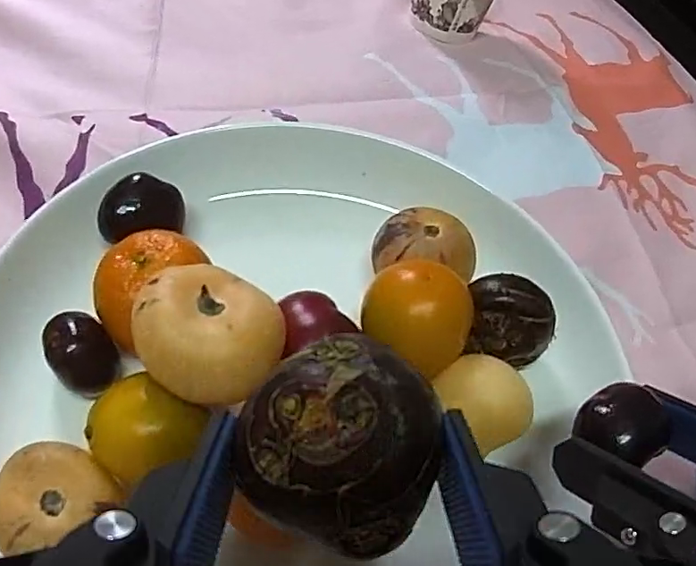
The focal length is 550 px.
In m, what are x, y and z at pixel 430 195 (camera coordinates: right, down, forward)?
(0.037, -0.039, 0.240)

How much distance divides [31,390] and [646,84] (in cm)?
43.6

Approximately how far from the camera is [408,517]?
10.7 centimetres

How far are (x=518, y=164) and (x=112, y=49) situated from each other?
0.876ft

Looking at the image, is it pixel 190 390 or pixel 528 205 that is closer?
pixel 190 390

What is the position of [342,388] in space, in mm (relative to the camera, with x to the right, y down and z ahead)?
(-1, 21, 110)

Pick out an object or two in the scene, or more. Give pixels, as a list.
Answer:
- white plate (524, 269)

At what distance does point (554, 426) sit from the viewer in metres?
0.202

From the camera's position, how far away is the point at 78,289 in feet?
0.654

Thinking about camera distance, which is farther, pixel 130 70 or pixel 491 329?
pixel 130 70

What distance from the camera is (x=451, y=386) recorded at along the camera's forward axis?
0.178 meters

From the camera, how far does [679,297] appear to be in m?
0.258

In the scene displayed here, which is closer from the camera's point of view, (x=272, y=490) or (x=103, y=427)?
(x=272, y=490)

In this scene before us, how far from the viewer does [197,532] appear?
0.268 feet

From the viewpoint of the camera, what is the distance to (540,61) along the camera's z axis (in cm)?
35.7

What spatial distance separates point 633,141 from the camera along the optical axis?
321 millimetres

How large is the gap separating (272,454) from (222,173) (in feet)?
0.518

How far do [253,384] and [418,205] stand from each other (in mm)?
123
